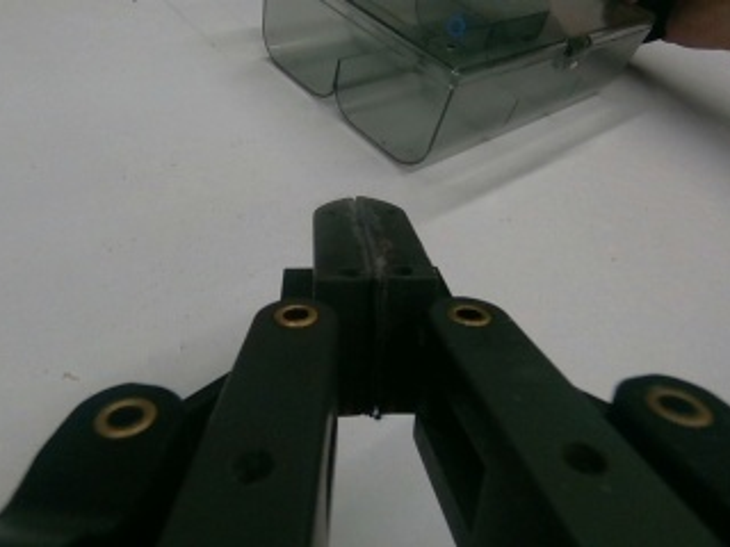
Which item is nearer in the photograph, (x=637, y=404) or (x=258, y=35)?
(x=637, y=404)

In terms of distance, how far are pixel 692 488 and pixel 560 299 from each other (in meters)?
0.146

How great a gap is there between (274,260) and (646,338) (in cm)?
14.1

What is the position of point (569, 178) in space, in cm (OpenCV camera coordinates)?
(10.1, -4.7, 25.5)

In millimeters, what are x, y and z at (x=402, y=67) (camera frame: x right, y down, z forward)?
(15, -86, 207)

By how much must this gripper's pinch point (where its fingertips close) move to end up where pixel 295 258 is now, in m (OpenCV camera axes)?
(-0.022, -0.001, 0.069)

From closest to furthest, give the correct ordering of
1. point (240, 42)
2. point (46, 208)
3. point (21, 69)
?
point (46, 208) → point (21, 69) → point (240, 42)

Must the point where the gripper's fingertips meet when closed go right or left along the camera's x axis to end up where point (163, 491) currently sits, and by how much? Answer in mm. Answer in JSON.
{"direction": "left", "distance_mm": 19}

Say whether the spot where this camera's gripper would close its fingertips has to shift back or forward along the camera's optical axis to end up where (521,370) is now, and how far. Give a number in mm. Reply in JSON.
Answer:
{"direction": "back", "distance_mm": 40}

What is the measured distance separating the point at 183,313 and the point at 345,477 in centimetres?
6.9

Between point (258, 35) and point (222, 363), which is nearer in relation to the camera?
point (222, 363)

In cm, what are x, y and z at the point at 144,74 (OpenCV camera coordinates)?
(-10.7, -9.7, 23.1)

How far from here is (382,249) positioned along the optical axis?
9.7 cm

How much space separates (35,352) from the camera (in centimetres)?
13.0

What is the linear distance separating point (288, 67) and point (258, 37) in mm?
39

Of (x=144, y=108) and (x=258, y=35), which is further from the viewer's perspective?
(x=258, y=35)

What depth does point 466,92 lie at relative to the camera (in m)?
0.203

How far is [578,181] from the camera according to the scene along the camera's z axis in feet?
0.835

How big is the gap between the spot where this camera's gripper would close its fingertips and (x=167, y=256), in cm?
8.5

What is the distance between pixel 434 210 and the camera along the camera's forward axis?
0.213 metres

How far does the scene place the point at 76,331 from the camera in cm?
13.7

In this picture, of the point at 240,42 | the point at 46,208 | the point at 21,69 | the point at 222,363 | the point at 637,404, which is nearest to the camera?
the point at 637,404

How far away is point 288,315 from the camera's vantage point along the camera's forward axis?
0.262ft

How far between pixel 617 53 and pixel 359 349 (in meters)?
0.293

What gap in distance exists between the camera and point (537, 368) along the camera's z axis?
6.8 centimetres

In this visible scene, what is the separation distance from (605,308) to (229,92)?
0.193m

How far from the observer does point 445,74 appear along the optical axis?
0.637 feet
